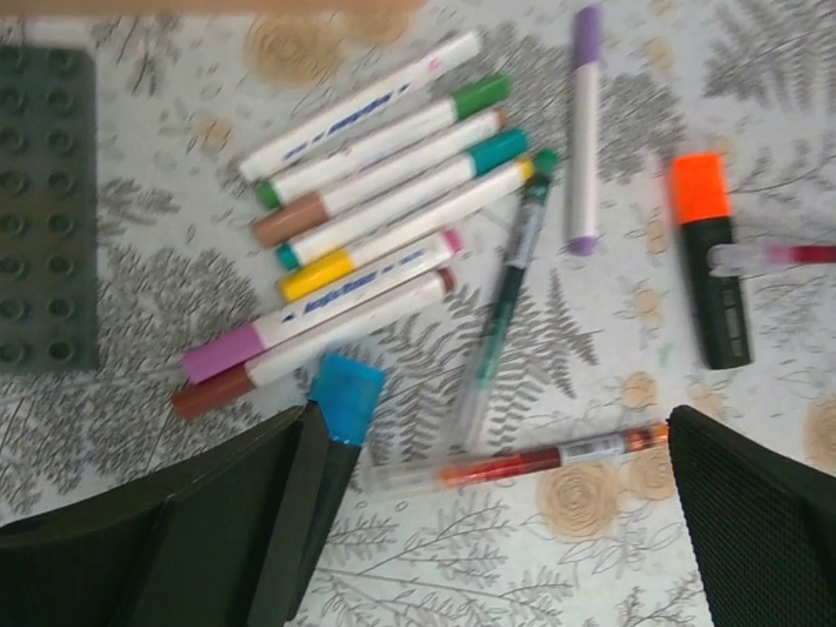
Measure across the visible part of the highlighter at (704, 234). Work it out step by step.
Actual span ≈ 10.4 cm
Endpoints: (693, 155), (725, 368)
Apparent span = √((725 - 693)² + (368 - 155)²) = 215 px
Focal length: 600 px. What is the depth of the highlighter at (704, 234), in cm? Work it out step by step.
Distance = focal length × actual span / apparent span = 600 × 10.4 / 215 = 29.0 cm
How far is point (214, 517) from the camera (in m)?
0.092
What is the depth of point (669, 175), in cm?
29.9
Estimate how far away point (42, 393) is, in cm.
22.4
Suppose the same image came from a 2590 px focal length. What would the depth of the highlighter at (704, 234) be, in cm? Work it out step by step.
Distance = focal length × actual span / apparent span = 2590 × 10.4 / 215 = 125.3 cm
